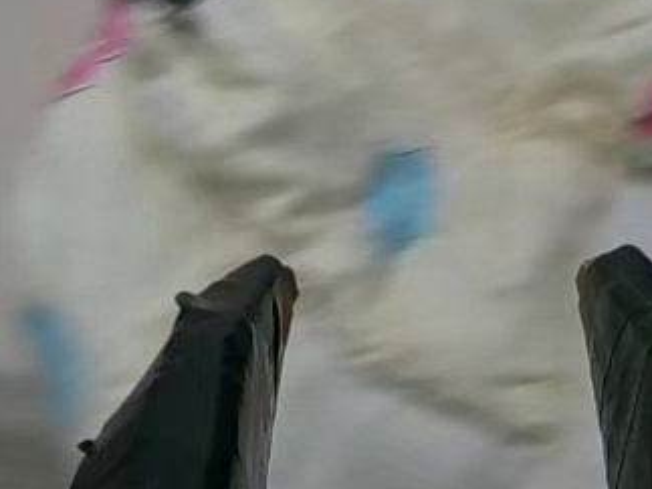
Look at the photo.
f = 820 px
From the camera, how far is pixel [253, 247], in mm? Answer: 453 millimeters
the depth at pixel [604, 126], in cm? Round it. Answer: 51 centimeters
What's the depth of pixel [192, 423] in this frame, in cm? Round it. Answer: 7 centimeters
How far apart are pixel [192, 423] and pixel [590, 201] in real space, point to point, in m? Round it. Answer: 0.46 meters
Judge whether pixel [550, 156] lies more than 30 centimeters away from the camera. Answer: yes
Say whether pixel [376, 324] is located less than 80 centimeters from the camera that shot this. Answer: yes
